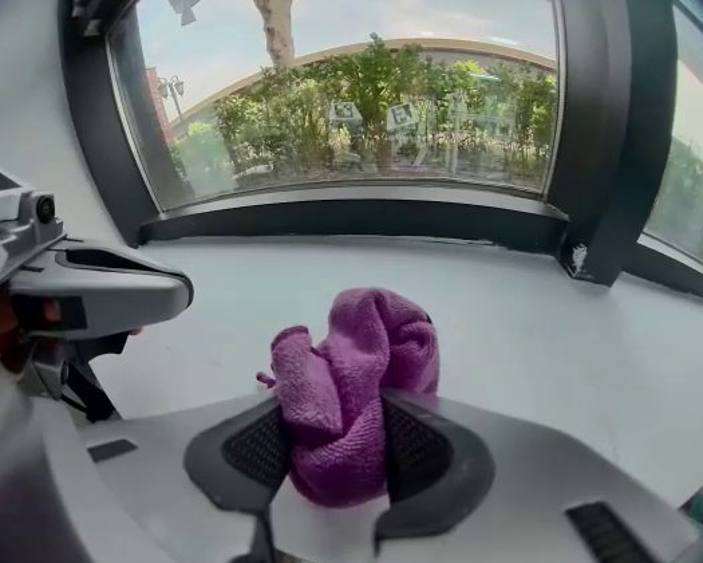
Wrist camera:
nearer the camera? the spot at (449, 416) or the bunched purple cloth at (352, 388) Answer: The spot at (449, 416)
nearer the camera? the spot at (512, 286) or the spot at (339, 408) Answer: The spot at (339, 408)
nearer the camera? the spot at (276, 145) or the spot at (478, 390) Answer: The spot at (478, 390)
The spot at (287, 145) is how far from the camera? Answer: 28.8 cm
Estimate depth: the spot at (297, 240). Answer: 26.0 cm
